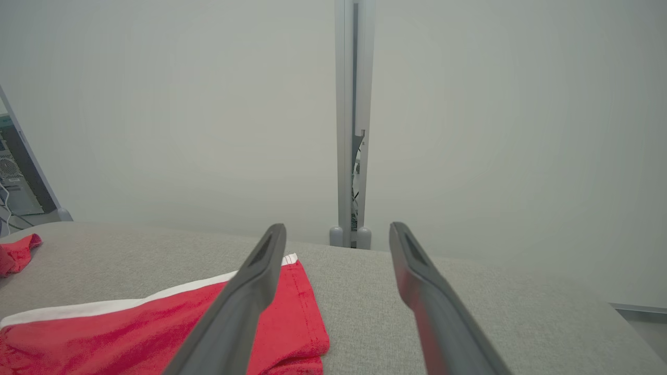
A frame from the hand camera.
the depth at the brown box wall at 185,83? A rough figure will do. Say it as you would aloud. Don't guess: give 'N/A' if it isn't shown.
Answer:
N/A
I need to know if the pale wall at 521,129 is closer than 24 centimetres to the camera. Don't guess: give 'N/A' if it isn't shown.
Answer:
Nope
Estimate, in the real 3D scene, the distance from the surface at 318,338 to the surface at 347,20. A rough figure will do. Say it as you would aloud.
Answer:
Fifty-five centimetres
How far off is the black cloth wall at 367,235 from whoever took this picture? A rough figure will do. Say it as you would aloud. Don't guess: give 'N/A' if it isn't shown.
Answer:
N/A
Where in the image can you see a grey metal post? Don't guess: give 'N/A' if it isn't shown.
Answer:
345,130
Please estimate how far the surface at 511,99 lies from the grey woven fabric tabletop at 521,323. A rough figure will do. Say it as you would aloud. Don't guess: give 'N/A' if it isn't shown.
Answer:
Forty-three centimetres
